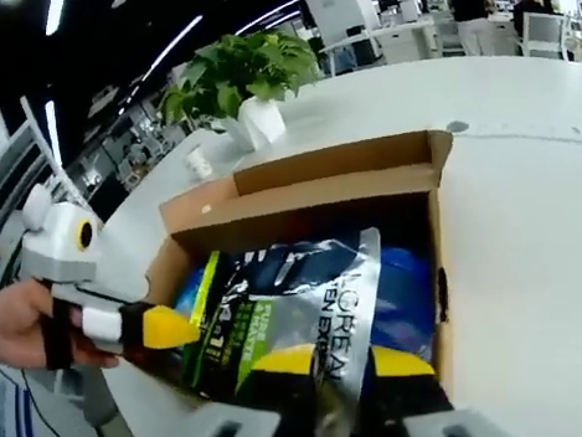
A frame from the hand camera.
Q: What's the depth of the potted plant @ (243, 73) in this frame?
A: 19.7 inches.
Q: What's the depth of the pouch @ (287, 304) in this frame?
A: 5.7 inches.
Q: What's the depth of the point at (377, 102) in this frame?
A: 21.4 inches.
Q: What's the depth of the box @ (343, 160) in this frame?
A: 12.9 inches.
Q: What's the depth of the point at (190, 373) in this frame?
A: 6.5 inches.
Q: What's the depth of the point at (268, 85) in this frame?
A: 20.2 inches.
